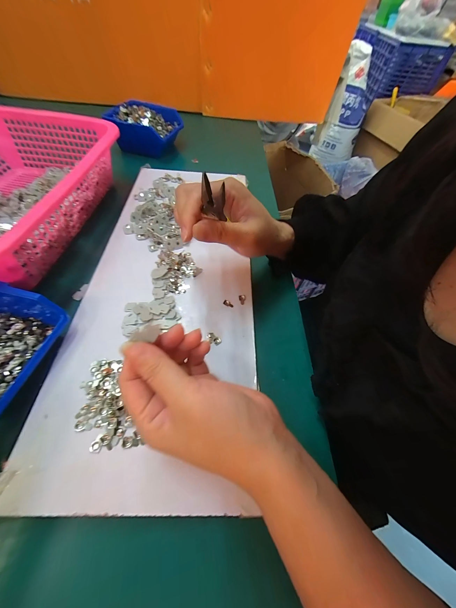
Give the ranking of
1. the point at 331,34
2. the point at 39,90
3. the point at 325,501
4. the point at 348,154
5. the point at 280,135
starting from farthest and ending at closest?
the point at 348,154
the point at 280,135
the point at 39,90
the point at 331,34
the point at 325,501

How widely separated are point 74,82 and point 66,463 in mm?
1216

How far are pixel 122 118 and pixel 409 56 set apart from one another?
2628mm

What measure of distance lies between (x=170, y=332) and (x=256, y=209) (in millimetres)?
143

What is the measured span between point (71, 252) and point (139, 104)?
1.290ft

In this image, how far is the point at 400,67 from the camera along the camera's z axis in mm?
1749

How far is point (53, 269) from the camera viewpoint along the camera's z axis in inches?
11.65

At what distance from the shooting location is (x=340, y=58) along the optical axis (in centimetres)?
58.8

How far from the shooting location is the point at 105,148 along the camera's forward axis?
0.327 meters

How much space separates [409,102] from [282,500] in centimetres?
251.3

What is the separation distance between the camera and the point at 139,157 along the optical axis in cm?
48.9

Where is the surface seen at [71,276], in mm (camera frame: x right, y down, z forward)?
(-220, -38, 303)

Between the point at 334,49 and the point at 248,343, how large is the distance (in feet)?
2.674

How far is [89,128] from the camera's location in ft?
1.213

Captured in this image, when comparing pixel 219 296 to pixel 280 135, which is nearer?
pixel 219 296

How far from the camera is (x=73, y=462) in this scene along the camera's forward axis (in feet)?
0.574

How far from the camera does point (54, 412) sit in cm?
19.6

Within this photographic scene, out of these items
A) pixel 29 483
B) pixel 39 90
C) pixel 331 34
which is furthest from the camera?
pixel 39 90

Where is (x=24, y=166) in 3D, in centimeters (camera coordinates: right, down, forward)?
(-39.2, -26.4, 41.5)

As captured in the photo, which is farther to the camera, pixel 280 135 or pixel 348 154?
pixel 348 154

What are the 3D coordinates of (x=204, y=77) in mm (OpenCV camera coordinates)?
(-63, -612, 583)

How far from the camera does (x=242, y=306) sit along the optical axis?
26.8 centimetres
